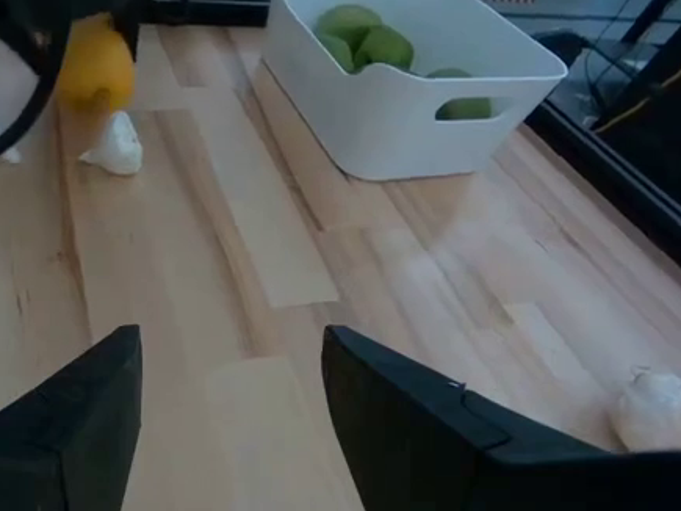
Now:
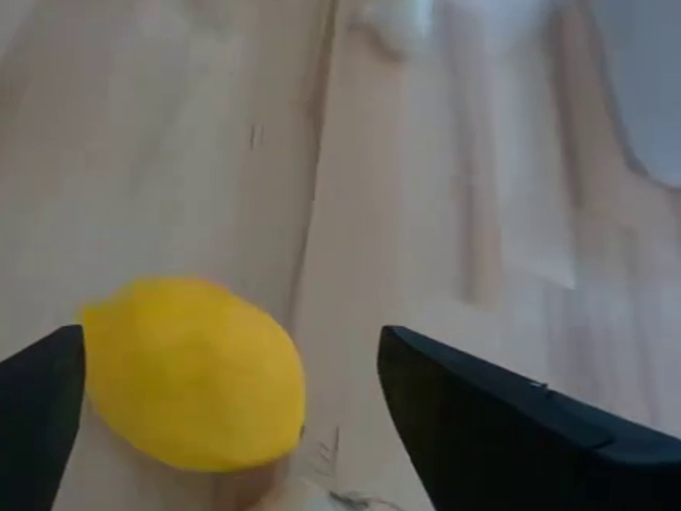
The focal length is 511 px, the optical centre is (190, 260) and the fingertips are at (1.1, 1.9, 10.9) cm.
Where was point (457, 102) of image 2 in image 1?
[190, 189]
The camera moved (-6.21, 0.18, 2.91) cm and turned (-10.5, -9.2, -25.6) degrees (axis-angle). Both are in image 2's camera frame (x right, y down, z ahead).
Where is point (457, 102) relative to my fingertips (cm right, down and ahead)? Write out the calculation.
In image 1: (190, 189)
Lens distortion: small
With the camera's turn undone = (190, 189) rotated by (10.5, 9.2, 25.6) degrees = (326, 117)
Disparity in x = 326 − 457 = -131 px
Pixels from centre = 326 − 190 = 136 px
Depth = (focal length × move right − pixels from centre × move ahead) / disparity = (511 × (-6.21) − 136 × 2.91) / (-131) = (-3173.31 − 395.76) / (-131) = -3569.07 / (-131) = 27.2 cm
Right of the camera = (x − centre x) × depth / focal length = (457 − 190) × 27.2 / 511 = 14.2 cm
Down from the camera = (y − centre y) × depth / focal length = (102 − 260) × 27.2 / 511 = -8.4 cm
From the fingertips = (right, down, depth) − fingertips = (14.2, -8.4, 27.2) − (1.1, 1.9, 10.9) = (13.1, -10.3, 16.3) cm
Between the fingers? no
